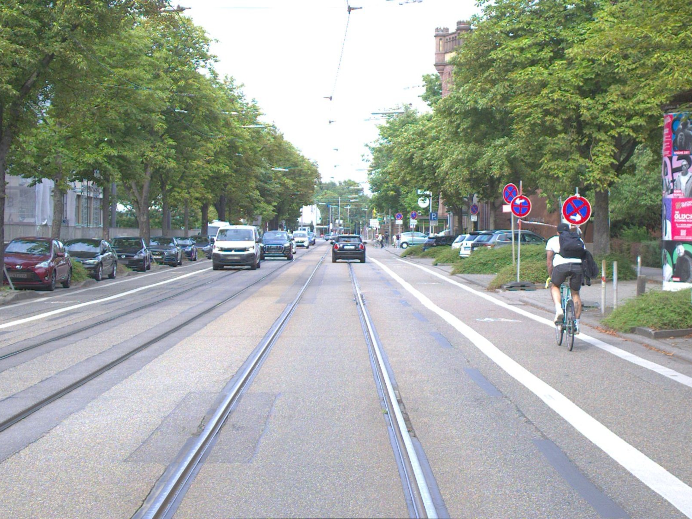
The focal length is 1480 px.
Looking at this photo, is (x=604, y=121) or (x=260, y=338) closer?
(x=260, y=338)

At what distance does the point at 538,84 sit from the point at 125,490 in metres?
36.1

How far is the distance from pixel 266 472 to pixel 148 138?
4812 cm

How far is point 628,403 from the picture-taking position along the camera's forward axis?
13583mm

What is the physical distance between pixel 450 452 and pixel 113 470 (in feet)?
7.83

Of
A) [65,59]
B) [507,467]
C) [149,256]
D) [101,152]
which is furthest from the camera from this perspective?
[149,256]

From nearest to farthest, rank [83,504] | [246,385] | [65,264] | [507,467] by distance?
[83,504] < [507,467] < [246,385] < [65,264]

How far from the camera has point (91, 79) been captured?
132 feet

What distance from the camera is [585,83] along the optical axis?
41428 mm

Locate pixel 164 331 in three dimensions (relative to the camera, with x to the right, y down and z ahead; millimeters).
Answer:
(-2768, 1083, 22526)

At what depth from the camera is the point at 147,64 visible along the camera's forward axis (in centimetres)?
4808

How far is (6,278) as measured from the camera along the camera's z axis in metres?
37.5

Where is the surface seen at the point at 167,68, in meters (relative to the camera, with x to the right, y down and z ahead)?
(-6.86, -7.29, 56.85)

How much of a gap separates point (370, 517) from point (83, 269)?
122 ft

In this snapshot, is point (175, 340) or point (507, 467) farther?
point (175, 340)

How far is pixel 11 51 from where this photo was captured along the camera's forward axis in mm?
32263

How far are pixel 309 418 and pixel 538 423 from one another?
1.86 meters

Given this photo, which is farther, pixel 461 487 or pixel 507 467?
pixel 507 467

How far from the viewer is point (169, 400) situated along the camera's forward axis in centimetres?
1322

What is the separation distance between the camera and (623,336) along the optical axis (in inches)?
909

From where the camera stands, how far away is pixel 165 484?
888 centimetres

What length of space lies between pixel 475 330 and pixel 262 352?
5.87 m

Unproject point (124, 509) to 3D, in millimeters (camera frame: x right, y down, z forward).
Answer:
(-1213, 1363, 8123)
